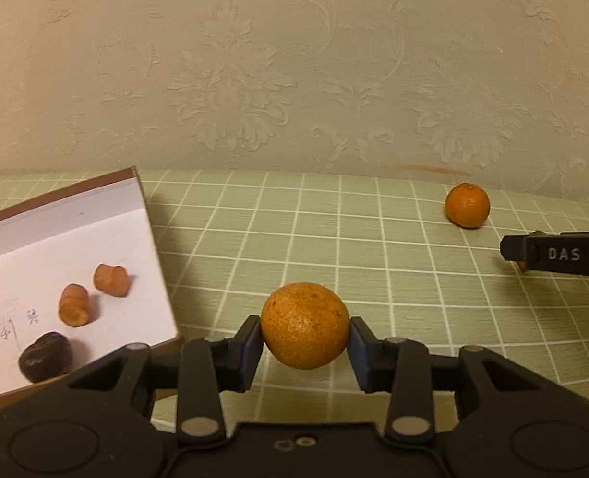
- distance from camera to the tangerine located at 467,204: 287 mm
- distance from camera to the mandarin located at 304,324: 133 mm
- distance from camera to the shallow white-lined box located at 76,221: 297 mm
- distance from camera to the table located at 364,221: 310 mm
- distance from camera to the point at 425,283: 249 mm
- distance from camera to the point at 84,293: 216 mm
